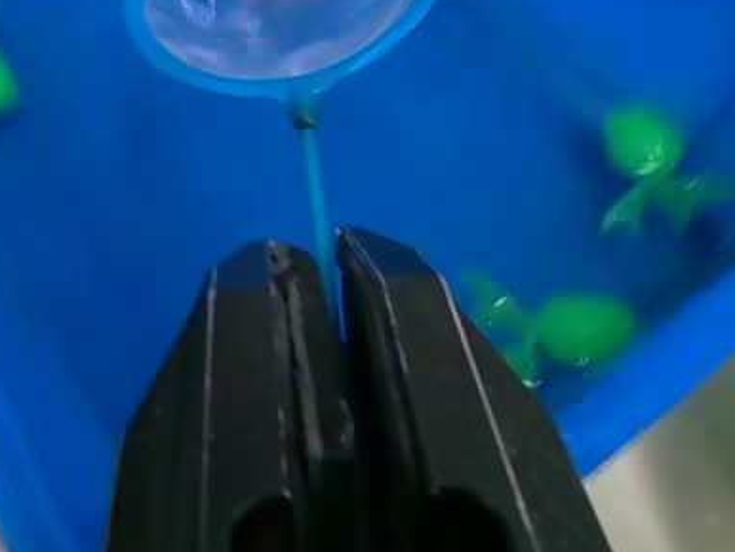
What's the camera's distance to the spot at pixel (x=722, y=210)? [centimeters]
Roughly 20.9 centimetres
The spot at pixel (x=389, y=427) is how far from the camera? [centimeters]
Roughly 6.3 centimetres
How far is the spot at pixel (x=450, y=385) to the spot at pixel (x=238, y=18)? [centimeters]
Roughly 12.9 centimetres
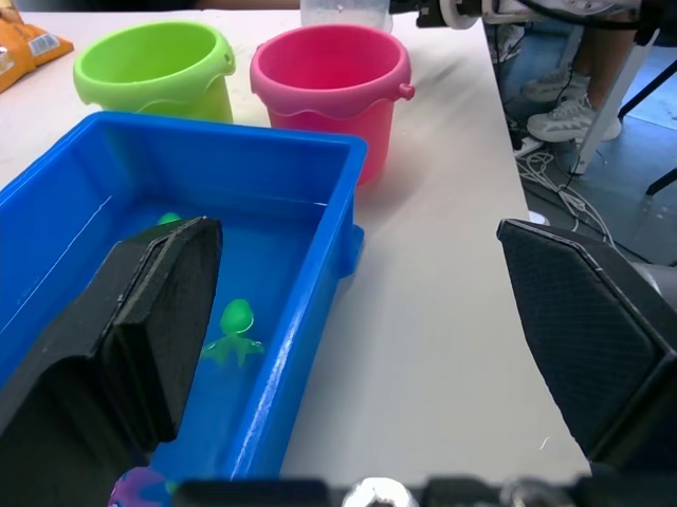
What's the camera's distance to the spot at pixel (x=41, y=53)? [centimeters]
Roughly 51.3 centimetres
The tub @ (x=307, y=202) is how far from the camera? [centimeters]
Roughly 28.5 centimetres
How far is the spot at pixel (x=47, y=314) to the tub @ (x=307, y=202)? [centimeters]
Roughly 18.3 centimetres
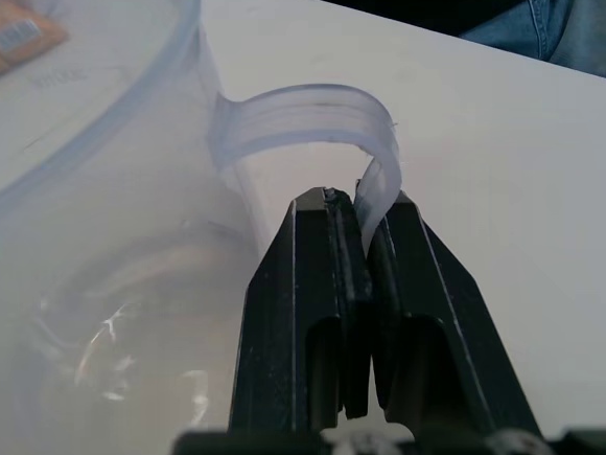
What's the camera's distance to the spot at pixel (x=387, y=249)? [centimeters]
Roughly 6.3 centimetres
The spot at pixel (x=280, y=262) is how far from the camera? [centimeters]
Roughly 6.3 centimetres
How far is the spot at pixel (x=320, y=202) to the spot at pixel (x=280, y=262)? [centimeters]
Roughly 1.5 centimetres
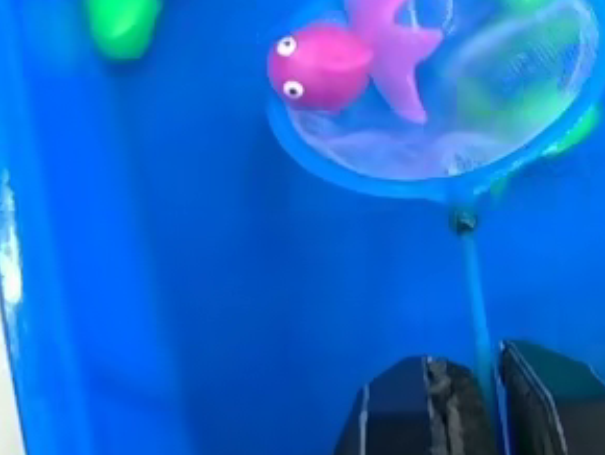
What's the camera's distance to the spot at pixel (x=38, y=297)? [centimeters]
Roughly 13.4 centimetres
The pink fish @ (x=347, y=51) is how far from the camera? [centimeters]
Roughly 18.0 centimetres
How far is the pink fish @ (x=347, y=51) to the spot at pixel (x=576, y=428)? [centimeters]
Roughly 12.7 centimetres
